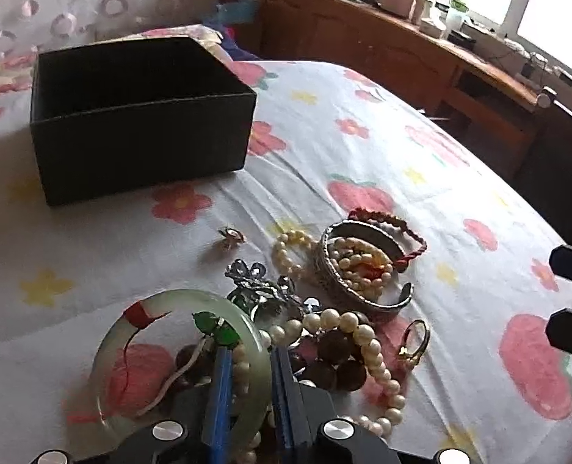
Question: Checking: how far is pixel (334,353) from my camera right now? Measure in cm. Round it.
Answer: Around 14 cm.

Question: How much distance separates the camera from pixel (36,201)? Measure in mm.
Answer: Approximately 187 mm.

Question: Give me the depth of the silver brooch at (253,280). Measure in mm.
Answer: Maybe 156 mm.

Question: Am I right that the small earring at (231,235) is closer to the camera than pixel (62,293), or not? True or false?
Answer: False.

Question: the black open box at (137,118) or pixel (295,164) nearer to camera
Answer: The nearer one is the black open box at (137,118).

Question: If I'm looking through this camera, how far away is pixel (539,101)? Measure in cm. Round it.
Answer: Pixel (539,101) sits about 59 cm away.

